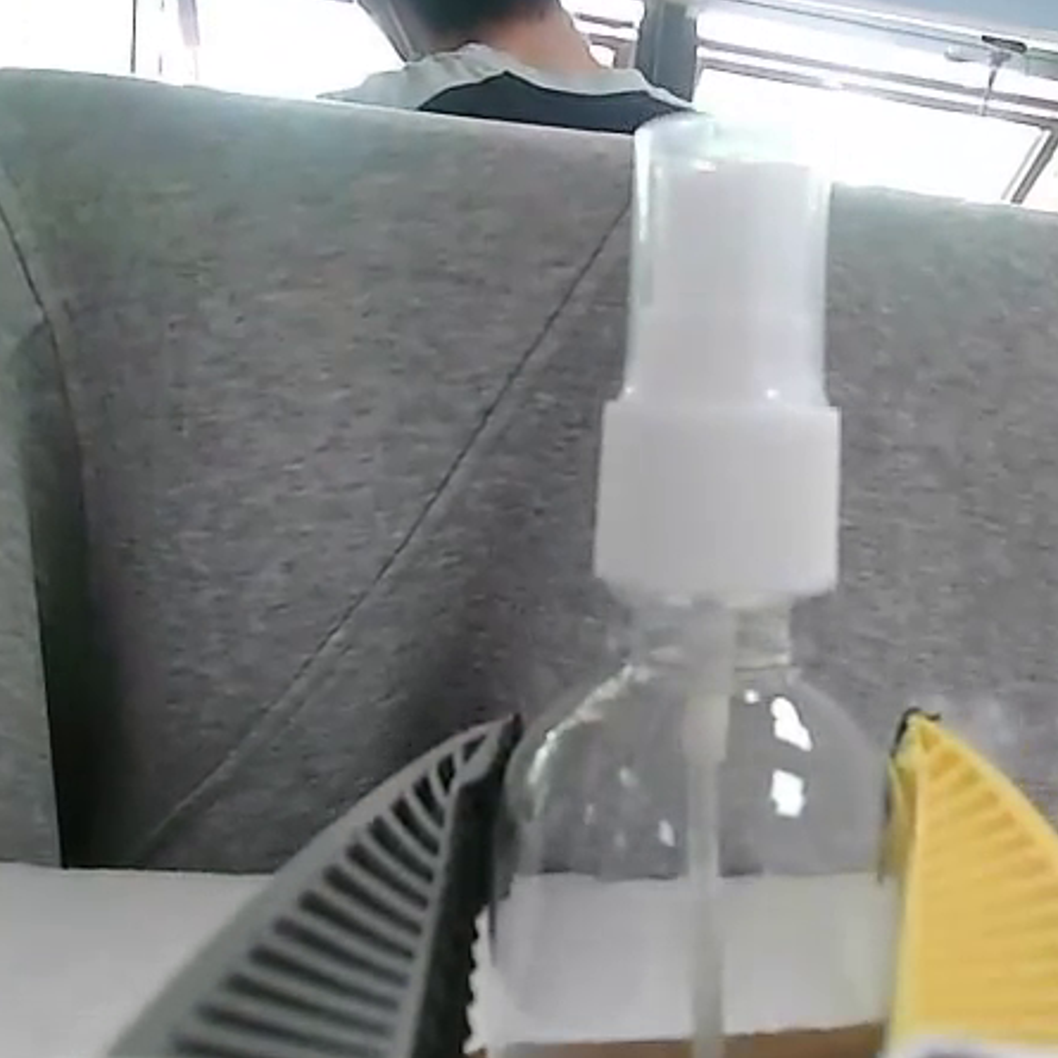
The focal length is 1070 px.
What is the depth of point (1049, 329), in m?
0.308
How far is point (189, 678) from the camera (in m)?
0.314
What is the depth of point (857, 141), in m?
2.833
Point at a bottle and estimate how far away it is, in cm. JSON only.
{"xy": [695, 895], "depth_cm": 10.0}
